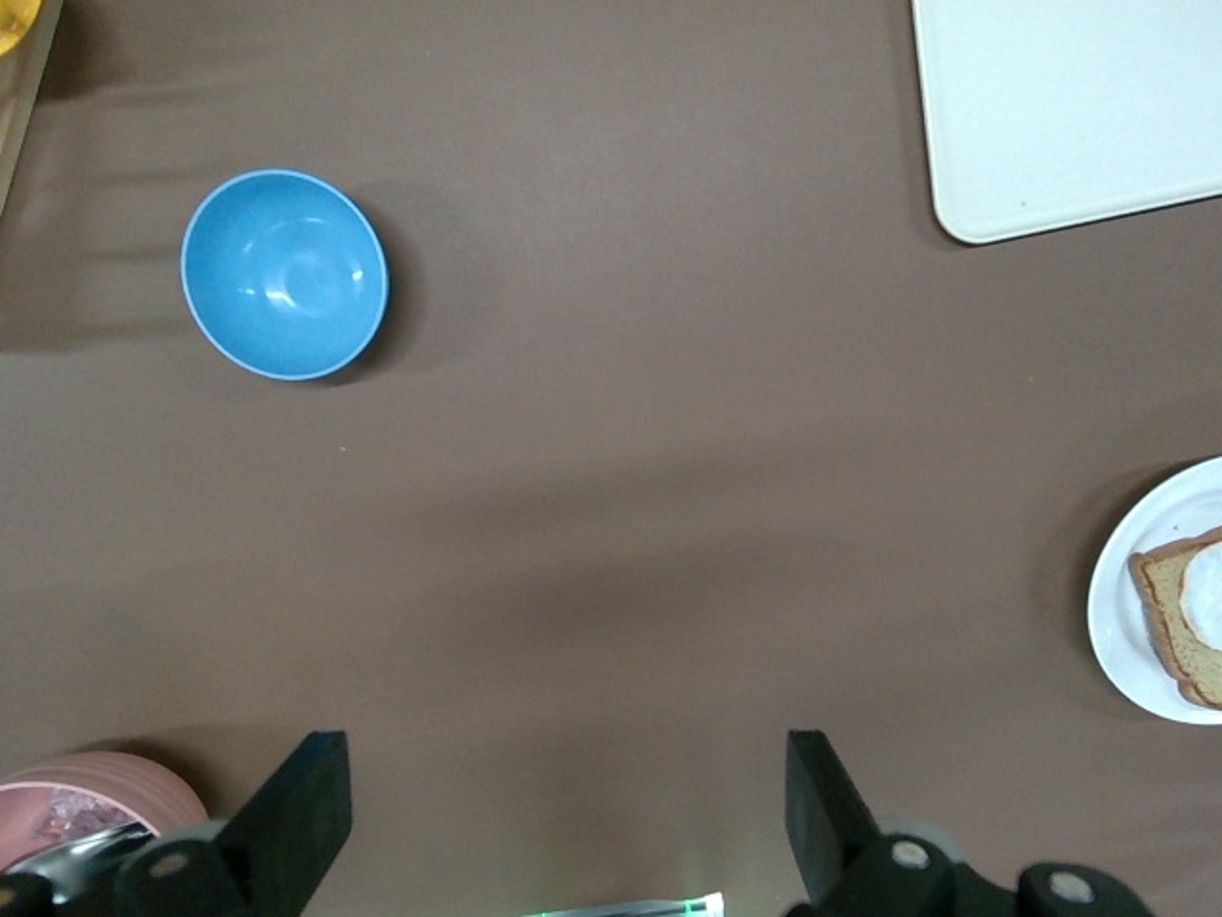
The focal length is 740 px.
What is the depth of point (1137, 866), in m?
0.646
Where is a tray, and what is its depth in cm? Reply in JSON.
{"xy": [1070, 115], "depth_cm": 51.8}
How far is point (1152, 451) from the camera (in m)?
0.570
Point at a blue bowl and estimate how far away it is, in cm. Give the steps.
Location: (285, 276)
Edges: (214, 344), (353, 205)
Apparent size = √((353 - 214)² + (344 - 205)²) = 197 px
Actual size ≈ 13.4 cm
Distance = focal length × actual size / apparent size = 740 × 13.4 / 197 = 50.3 cm
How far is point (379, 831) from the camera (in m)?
0.631
